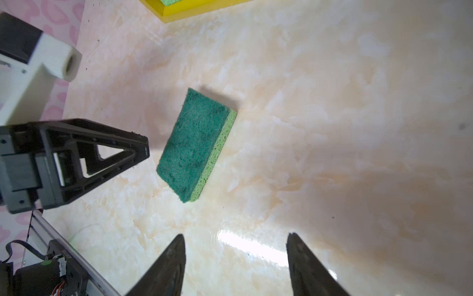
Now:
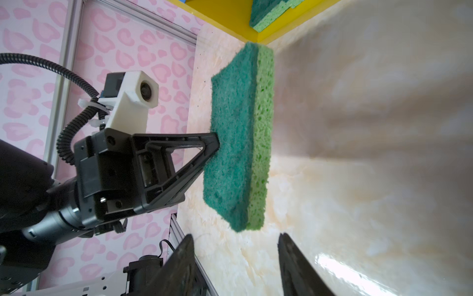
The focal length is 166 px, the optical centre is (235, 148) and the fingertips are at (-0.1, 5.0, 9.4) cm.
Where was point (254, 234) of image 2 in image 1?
[149, 202]
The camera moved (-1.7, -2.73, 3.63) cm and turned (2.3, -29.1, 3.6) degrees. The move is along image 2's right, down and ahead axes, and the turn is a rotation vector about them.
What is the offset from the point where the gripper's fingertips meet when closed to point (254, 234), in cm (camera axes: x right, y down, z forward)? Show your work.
Match in image 1: (149, 202)
Lens distortion: small
With the camera's turn undone = (149, 202) rotated by (-2.3, 29.1, -3.6) degrees = (243, 206)
Parallax in y = 206 - 234 = -28 px
Pixels from centre = 206 - 148 = 58 px
Depth = (focal length * move down - pixels from centre * move ahead) / parallax = (166 * (-2.73) - 58 * 3.63) / (-28) = (-453.18 - 210.54) / (-28) = -663.72 / (-28) = 23.7 cm
Right of the camera ≈ 2.8 cm
Down from the camera ≈ 11.5 cm
Offset = (right, down, depth) - fingertips = (2.8, 11.5, 23.7) - (-0.1, 5.0, 9.4) = (2.9, 6.5, 14.3) cm
Between the fingers? no
